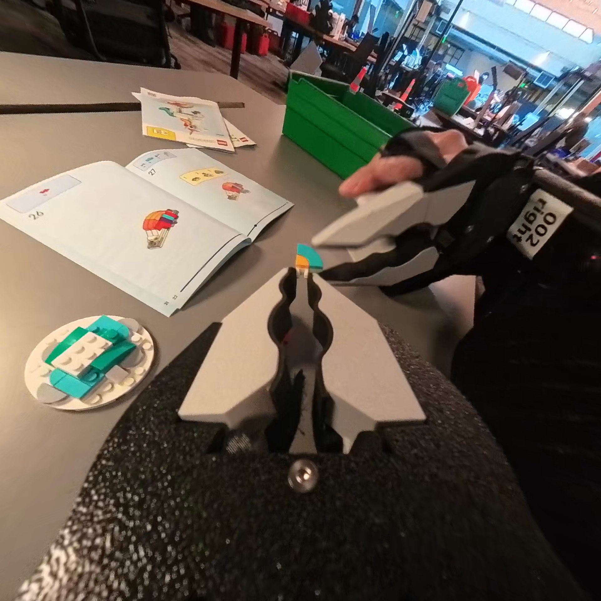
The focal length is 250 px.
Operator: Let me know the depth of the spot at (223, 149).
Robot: About 39.7 cm.
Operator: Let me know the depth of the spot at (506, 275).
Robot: About 23.0 cm.
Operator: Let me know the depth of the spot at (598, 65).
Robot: About 406.9 cm.
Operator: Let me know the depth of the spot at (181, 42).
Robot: About 360.9 cm.
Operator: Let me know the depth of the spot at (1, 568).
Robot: About 10.5 cm.
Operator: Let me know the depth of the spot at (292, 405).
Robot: About 18.8 cm.
